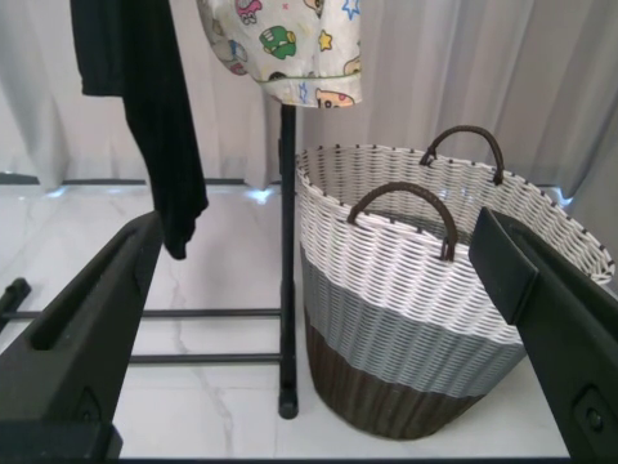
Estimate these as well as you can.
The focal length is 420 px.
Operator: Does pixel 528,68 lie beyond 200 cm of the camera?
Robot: No.
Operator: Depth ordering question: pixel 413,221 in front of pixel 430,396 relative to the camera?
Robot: No.
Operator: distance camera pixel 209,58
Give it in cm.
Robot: 142.7 cm.
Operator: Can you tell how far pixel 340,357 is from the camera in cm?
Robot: 76.0 cm.
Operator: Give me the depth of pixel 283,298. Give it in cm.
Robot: 94.3 cm.
